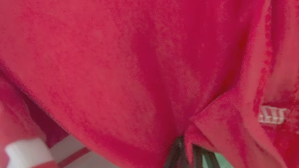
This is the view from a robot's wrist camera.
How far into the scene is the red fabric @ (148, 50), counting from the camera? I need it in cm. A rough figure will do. ~9 centimetres
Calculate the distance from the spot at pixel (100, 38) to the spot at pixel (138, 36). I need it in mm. ~16 millimetres
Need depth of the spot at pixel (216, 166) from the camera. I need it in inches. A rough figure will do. ~3 inches
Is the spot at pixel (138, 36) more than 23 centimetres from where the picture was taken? no
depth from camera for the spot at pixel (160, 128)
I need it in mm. ~95 millimetres
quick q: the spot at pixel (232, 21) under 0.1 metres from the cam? yes
